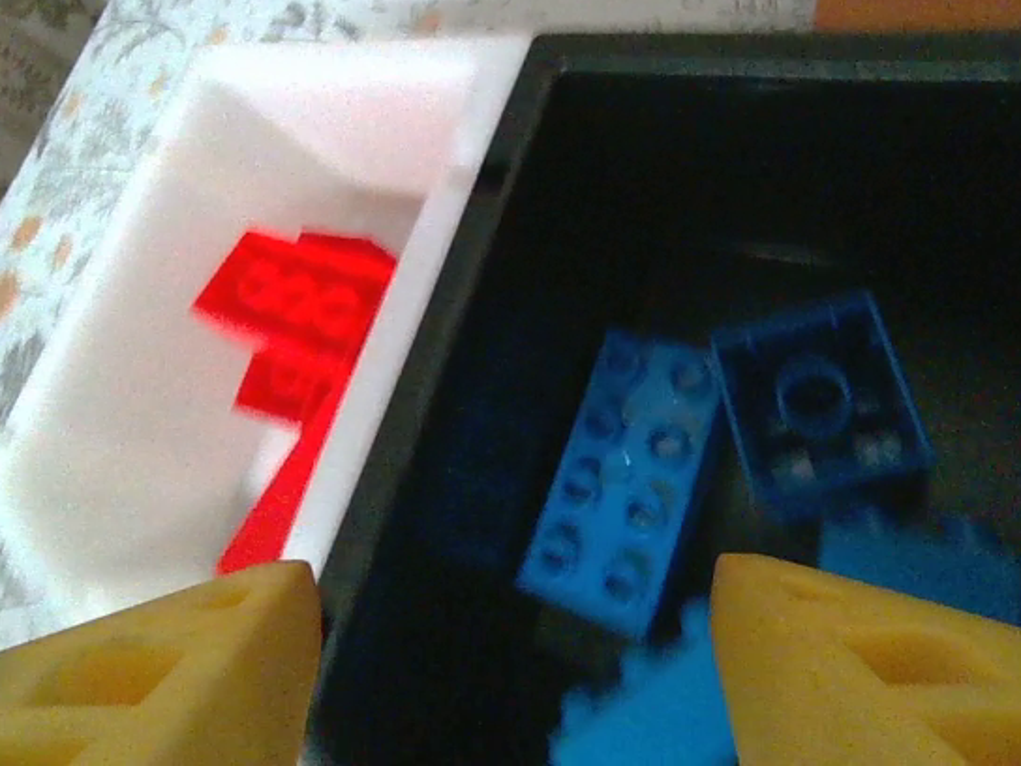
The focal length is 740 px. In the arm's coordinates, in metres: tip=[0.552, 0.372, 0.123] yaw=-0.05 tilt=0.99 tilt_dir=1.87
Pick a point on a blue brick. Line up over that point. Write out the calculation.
Blue brick: at (625, 485)
Spot straight below the gripper: (681, 626)
Gap right in the picture ≈ -0.007 m
Gap up in the picture ≈ 0.030 m
Picture right, in the arm's axes = (cos(yaw), sin(yaw)) = (cos(-0.05), sin(-0.05)) = (0.999, -0.050)
Picture up, in the arm's axes = (-sin(yaw), cos(yaw)) = (0.050, 0.999)
Move = gap right × picture right + gap up × picture up = -0.007 × (0.999, -0.050) + 0.030 × (0.050, 0.999) = (-0.005, 0.030) m
Target = tip + move = (0.552, 0.372) + (-0.005, 0.030) = (0.547, 0.402) m
Length of the move = √((-0.005)² + 0.030²) = 0.030 m
Lined up to begin with (within 0.02 m)? 0.030 ≥ 0.02, so no
